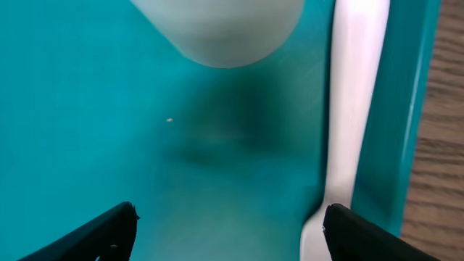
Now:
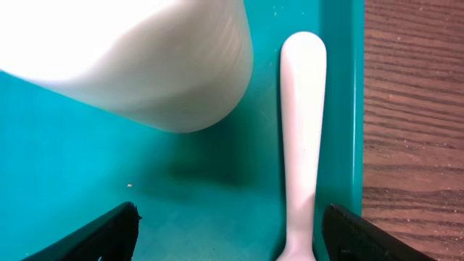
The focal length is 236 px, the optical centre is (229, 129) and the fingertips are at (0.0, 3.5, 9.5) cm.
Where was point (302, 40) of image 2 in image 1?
out of view
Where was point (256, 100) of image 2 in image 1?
[308, 35]
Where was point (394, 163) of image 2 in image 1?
[454, 114]
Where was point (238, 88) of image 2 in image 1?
[289, 23]
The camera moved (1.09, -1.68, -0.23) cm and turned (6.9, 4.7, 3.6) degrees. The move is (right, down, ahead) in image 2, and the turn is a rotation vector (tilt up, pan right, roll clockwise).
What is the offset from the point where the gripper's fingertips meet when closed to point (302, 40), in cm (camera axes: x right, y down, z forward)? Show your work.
Match in image 1: out of view, so can't triangulate
Depth by eye: about 11.2 cm
Right of the camera = (x - centre x) * depth / focal length = (302 - 229) * 11.2 / 236 = 3.5 cm
Down from the camera = (y - centre y) * depth / focal length = (40 - 129) * 11.2 / 236 = -4.2 cm
From the fingertips = (right, down, depth) - fingertips = (3.5, -4.2, 11.2) - (0.0, 3.5, 9.5) = (3.5, -7.7, 1.7) cm
Between the fingers? no
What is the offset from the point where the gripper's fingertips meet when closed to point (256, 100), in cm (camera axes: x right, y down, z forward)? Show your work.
Match in image 1: (308, 35)
Lens distortion: small
With the camera's turn undone = (308, 35) rotated by (-6.9, -4.7, -3.6) degrees = (280, 64)
Disparity in y = 64 - 100 = -36 px
Pixels from centre = 64 - 129 = -65 px
Depth = (focal length * move down - pixels from centre * move ahead) / disparity = (236 * (-1.68) - (-65) * (-0.23)) / (-36) = (-396.48 - 14.95) / (-36) = -411.43 / (-36) = 11.4 cm
Right of the camera = (x - centre x) * depth / focal length = (256 - 229) * 11.4 / 236 = 1.3 cm
Down from the camera = (y - centre y) * depth / focal length = (100 - 129) * 11.4 / 236 = -1.4 cm
From the fingertips = (right, down, depth) - fingertips = (1.3, -1.4, 11.4) - (0.0, 3.5, 9.5) = (1.3, -4.9, 1.9) cm
Between the fingers? no
